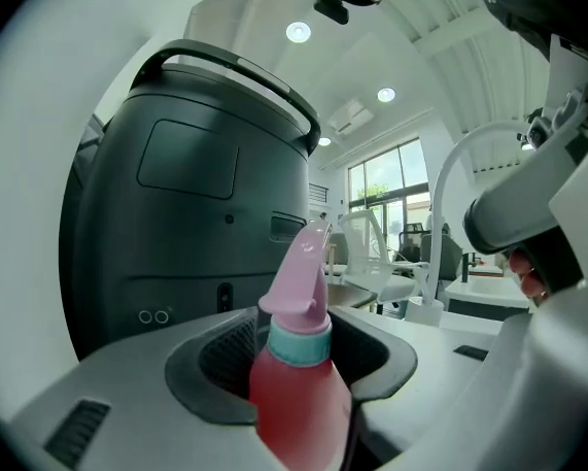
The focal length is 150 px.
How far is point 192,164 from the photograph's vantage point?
0.220m

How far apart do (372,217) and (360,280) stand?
1.365 feet

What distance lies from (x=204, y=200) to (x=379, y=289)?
0.928 meters

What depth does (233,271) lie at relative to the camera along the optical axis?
0.270 meters

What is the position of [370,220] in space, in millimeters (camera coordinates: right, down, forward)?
(478, -97, 918)

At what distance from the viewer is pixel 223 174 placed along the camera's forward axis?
0.836ft

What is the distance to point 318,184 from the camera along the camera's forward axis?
6715mm

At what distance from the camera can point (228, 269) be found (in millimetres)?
264

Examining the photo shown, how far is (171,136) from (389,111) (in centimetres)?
638.4

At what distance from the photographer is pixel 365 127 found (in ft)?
15.747

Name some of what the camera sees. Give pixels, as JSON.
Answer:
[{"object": "spray bottle", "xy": [297, 387]}]

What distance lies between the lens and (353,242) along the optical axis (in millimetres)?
1172

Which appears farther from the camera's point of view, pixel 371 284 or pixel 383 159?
pixel 383 159

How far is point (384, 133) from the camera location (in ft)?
13.925

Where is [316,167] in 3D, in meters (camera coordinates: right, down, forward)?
(1.015, -3.049, 6.608)

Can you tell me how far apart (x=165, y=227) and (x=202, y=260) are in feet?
0.261

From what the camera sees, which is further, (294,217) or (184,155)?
(294,217)
